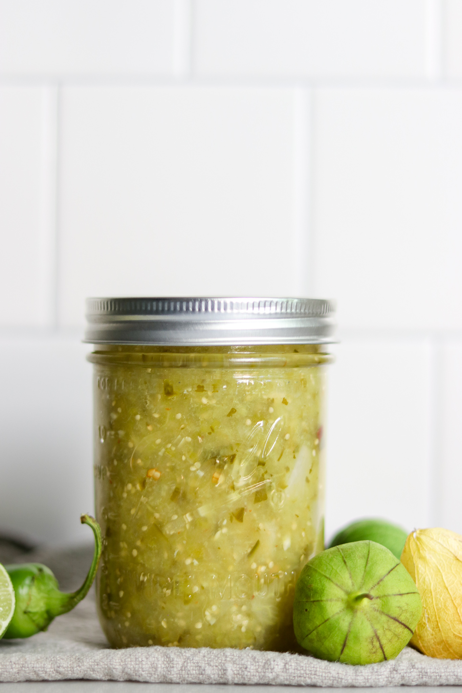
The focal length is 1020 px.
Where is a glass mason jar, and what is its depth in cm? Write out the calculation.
Position in the image: (207, 465)
Opposite edges: (199, 645), (215, 298)
Size in pixels = √((215 - 199)² + (645 - 298)²) = 347 px
Actual size ≈ 12.2 cm
Depth = focal length × actual size / size in pixels = 1020 × 12.2 / 347 = 35.9 cm
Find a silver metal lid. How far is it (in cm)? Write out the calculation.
Position in the image: (209, 322)
Opposite edges: (88, 322), (331, 322)
Size in pixels = 331 - 88 = 243 px
Actual size ≈ 8.5 cm
Depth = focal length × actual size / size in pixels = 1020 × 8.5 / 243 = 35.7 cm
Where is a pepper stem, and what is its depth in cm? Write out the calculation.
Position in the image: (88, 582)
Opposite edges: (66, 612), (99, 525)
Size in pixels = √((99 - 66)² + (612 - 525)²) = 93 px
Actual size ≈ 3.4 cm
Depth = focal length × actual size / size in pixels = 1020 × 3.4 / 93 = 37.3 cm
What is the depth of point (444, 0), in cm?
49.4
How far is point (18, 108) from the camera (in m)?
0.49
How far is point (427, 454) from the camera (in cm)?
50.5
